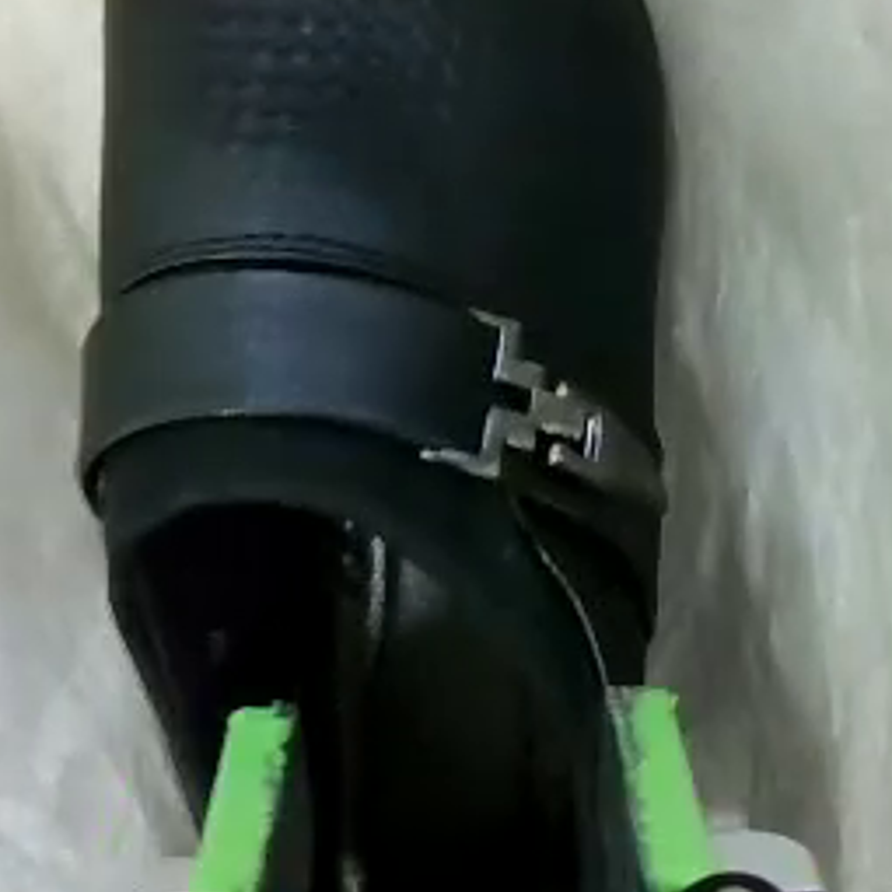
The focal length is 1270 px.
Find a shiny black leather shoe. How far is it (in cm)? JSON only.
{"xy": [376, 452], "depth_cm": 14.5}
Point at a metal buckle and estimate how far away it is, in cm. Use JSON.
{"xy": [561, 428], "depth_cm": 15.8}
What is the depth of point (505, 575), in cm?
14.5
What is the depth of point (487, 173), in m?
0.161
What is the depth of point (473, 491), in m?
0.147
